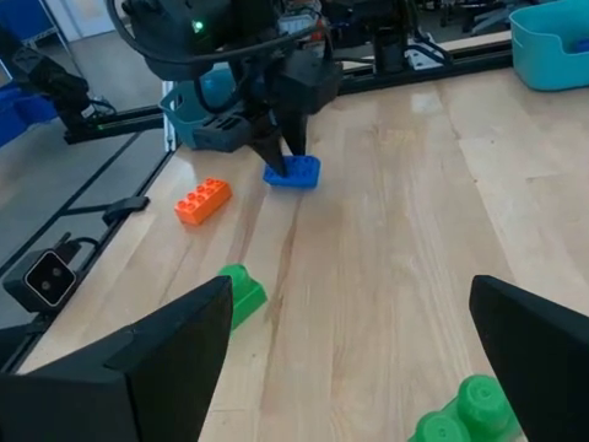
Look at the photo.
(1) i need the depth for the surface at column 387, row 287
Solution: approximately 31.3 centimeters
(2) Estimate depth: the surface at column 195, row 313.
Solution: approximately 8.2 centimeters
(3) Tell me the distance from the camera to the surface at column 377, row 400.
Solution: approximately 24.3 centimeters
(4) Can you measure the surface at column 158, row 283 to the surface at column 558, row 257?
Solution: approximately 34.7 centimeters
